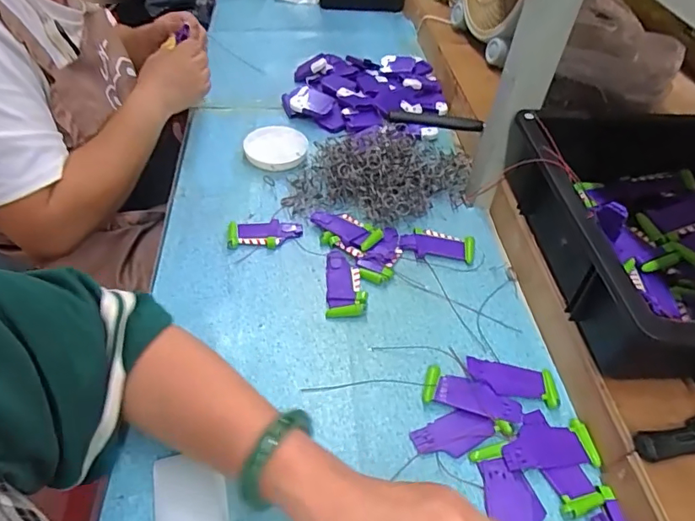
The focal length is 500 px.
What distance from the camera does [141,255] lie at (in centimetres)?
76.6

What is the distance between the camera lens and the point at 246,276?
571 millimetres

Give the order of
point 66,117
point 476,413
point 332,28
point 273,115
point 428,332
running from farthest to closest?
point 332,28 > point 273,115 > point 66,117 > point 428,332 > point 476,413

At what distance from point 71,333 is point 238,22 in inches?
36.24

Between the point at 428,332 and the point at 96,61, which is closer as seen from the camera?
the point at 428,332

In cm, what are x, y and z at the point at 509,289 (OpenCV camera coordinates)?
(18.8, 3.4, 57.9)

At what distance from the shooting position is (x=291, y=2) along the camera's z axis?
1183mm

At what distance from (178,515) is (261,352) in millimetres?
162

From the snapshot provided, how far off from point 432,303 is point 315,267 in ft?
0.460

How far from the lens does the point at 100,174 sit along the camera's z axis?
0.658m

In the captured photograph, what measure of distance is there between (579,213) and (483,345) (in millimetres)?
162

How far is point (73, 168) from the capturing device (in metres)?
0.646

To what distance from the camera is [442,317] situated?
21.33 inches

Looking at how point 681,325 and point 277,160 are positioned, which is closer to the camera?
point 681,325

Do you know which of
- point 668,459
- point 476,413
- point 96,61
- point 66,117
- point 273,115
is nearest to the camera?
point 668,459

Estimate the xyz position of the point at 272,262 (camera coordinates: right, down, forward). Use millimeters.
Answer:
(-90, 3, 589)

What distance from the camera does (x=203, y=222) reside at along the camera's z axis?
0.630 meters

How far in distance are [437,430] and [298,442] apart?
172 millimetres

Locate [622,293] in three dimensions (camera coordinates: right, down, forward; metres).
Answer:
(0.210, 0.026, 0.383)

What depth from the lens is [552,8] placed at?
473 millimetres

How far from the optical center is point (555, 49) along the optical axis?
19.96 inches

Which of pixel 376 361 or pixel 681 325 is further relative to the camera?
pixel 376 361

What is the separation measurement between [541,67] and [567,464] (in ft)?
1.294
